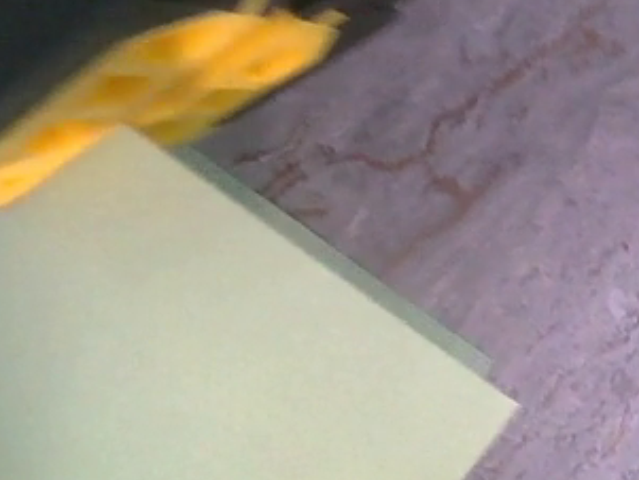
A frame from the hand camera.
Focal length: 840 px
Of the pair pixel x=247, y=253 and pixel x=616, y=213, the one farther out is pixel x=616, y=213.
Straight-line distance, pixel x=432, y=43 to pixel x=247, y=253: 9cm.
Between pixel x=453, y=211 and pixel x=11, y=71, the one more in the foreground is pixel x=11, y=71.
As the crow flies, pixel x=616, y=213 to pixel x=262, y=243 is 10cm.
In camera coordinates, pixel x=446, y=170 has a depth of 18cm.
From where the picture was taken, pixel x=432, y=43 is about 19cm away.
